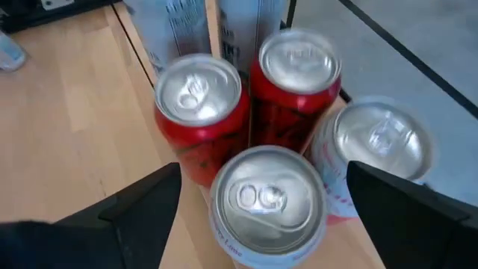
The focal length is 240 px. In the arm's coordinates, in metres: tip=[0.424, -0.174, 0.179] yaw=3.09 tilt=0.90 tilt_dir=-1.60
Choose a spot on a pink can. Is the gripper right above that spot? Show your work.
Pink can: pixel (268, 203)
Spot straight below the gripper: (260, 187)
Gap right in the picture ≈ 0.004 m
Gap up in the picture ≈ -0.008 m
Picture right, in the arm's axes = (cos(yaw), sin(yaw)) = (cos(3.09), sin(3.09)) = (-0.999, 0.052)
Picture up, in the arm's axes = (-sin(yaw), cos(yaw)) = (-0.052, -0.999)
Move = gap right · picture right + gap up · picture up = 0.004 · (-0.999, 0.052) + (-0.008) · (-0.052, -0.999) = (-0.004, 0.008) m
Target = tip + move = (0.424, -0.174) + (-0.004, 0.008) = (0.420, -0.166) m
Distance to move = √((-0.004)² + 0.008²) = 0.009 m
Lined up (within 0.02 m)? 0.009 < 0.02, so yes
